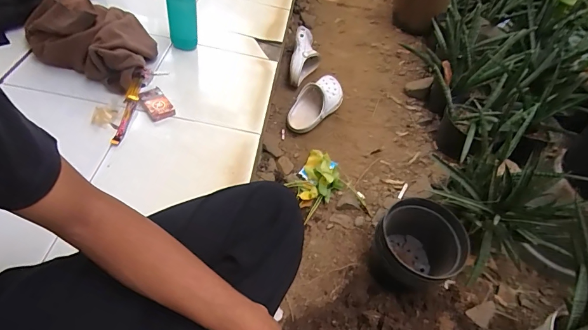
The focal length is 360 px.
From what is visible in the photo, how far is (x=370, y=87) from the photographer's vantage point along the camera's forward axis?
1303 millimetres

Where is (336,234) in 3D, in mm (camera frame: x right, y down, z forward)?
(110, 179, 916)

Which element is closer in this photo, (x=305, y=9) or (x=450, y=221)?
(x=450, y=221)

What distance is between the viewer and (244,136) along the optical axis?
0.821m

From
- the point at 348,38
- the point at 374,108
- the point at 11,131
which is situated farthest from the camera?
the point at 348,38

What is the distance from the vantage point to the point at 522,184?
2.256 ft

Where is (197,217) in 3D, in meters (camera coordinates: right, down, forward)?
(-0.141, 0.076, 0.516)

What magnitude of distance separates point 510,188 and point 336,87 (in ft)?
2.079

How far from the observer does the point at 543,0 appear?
1.329 meters

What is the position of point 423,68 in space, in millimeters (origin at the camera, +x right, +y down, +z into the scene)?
(499, -374, 1378)

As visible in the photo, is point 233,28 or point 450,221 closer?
point 450,221

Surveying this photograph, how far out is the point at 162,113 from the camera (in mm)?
811

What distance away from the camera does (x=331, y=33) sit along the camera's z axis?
4.846ft

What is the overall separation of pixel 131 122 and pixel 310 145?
512 millimetres

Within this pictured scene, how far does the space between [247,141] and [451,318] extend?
0.620m

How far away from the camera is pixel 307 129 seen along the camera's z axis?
1.101 meters

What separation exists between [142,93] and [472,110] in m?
0.938

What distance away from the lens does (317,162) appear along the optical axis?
1028mm

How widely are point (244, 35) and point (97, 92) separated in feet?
1.542

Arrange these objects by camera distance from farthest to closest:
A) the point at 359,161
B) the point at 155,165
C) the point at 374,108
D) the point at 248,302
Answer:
the point at 374,108, the point at 359,161, the point at 155,165, the point at 248,302

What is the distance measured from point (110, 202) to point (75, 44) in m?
0.554

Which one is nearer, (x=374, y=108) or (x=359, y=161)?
(x=359, y=161)

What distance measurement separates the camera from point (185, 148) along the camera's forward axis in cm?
79.5
